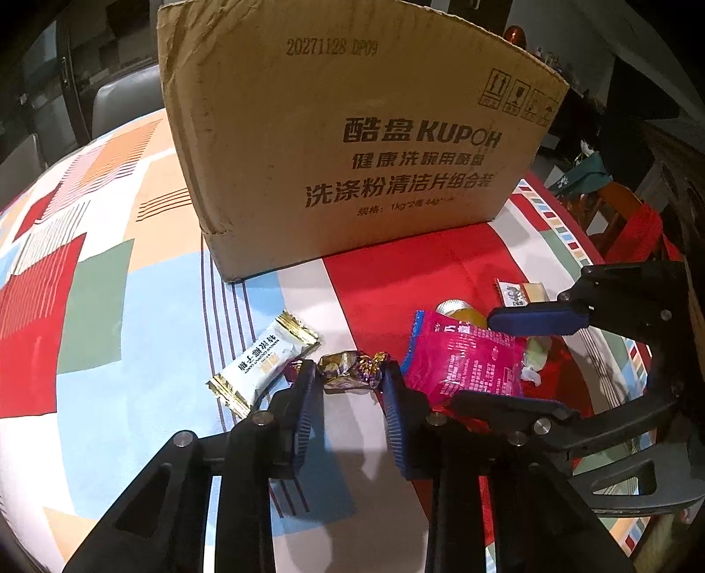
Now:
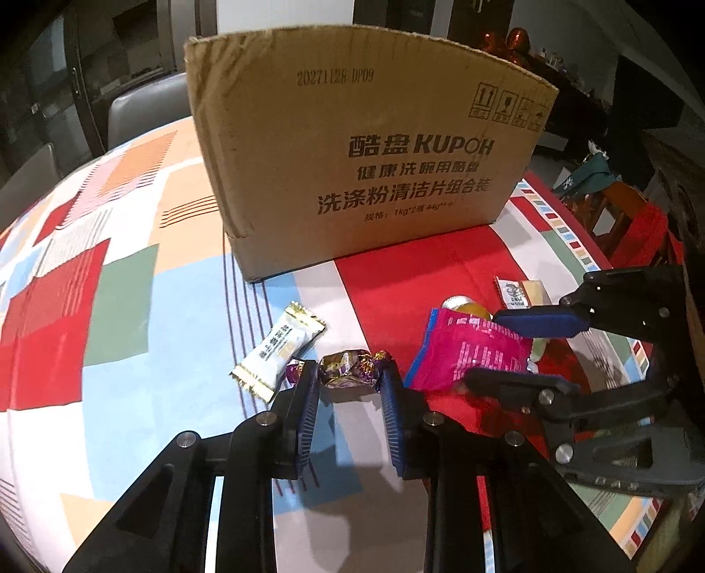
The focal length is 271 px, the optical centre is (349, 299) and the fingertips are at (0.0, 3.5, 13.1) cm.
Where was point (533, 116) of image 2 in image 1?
[543, 110]
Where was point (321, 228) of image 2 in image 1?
[309, 223]
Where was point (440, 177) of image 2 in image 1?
[443, 169]
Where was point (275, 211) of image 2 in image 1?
[255, 202]
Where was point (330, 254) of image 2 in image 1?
[318, 252]
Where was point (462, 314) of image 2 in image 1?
[453, 321]
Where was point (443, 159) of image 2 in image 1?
[448, 150]
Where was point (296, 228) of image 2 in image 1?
[280, 223]
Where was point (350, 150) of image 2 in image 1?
[346, 135]
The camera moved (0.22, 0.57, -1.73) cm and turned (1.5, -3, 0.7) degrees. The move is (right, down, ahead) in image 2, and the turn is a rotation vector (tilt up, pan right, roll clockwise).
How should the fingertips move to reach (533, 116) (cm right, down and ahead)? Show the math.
In image 1: (543, 110)
Lens distortion: too large to triangulate
Estimated depth ≈ 12.2 cm
Right of the camera ≈ 12.8 cm
Down from the camera ≈ -12.7 cm
Offset = (right, down, depth) - fingertips = (12.8, -12.7, 12.2) - (0.0, 3.5, 13.1) = (12.8, -16.2, -0.9) cm
Between the fingers? no
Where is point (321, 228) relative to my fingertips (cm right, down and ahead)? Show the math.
In image 1: (309, 223)
Lens distortion: small
Without the rotation = (309, 223) rotated by (-1.5, 3, -0.7) degrees = (323, 231)
Parallax in y = 231 - 228 = 3 px, too small to triangulate
Estimated depth ≈ 15.7 cm
Right of the camera = (x - centre x) × depth / focal length = (321 - 349) × 15.7 / 271 = -1.6 cm
Down from the camera = (y - centre y) × depth / focal length = (228 - 299) × 15.7 / 271 = -4.1 cm
Offset = (right, down, depth) - fingertips = (-1.6, -4.1, 15.7) - (0.0, 3.5, 13.1) = (-1.6, -7.6, 2.6) cm
Between the fingers? no
